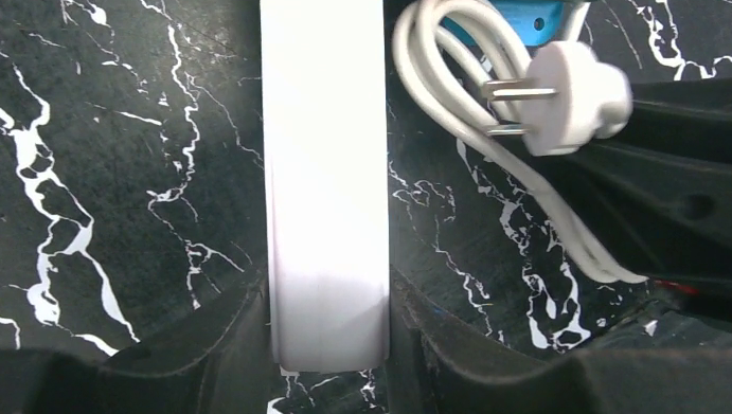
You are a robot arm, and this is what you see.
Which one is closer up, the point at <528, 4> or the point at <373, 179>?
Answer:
The point at <373, 179> is closer to the camera.
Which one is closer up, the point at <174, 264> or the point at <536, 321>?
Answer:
The point at <174, 264> is closer to the camera.
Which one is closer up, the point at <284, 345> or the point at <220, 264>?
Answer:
The point at <284, 345> is closer to the camera.
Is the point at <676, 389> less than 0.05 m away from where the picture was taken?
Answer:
yes
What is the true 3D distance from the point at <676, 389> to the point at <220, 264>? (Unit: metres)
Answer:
0.21 m
